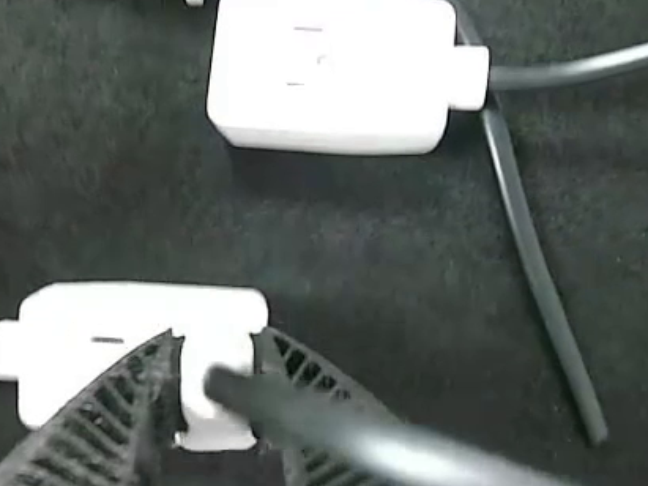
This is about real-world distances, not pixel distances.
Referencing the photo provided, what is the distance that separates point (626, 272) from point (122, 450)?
117mm

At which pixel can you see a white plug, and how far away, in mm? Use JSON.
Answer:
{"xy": [197, 415], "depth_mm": 122}

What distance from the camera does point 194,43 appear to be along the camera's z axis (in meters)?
0.17

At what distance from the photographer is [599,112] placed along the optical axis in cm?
16.8

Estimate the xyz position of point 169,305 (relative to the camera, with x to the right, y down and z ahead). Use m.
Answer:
(-0.030, 0.012, 0.139)

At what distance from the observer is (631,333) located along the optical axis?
6.36 inches

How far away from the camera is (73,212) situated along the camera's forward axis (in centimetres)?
16.2

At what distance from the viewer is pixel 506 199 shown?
16.2 centimetres

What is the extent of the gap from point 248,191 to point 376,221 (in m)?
0.03

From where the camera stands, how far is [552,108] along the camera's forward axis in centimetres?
16.8

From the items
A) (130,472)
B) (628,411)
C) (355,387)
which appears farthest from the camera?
(628,411)

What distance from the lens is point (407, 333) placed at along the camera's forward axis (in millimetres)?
160

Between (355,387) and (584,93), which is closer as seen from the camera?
(355,387)

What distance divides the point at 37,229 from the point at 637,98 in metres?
0.14

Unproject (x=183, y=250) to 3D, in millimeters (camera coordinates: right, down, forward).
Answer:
(-32, 2, 161)

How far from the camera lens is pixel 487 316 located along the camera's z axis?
16.1 cm

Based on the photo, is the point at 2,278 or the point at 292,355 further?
the point at 2,278
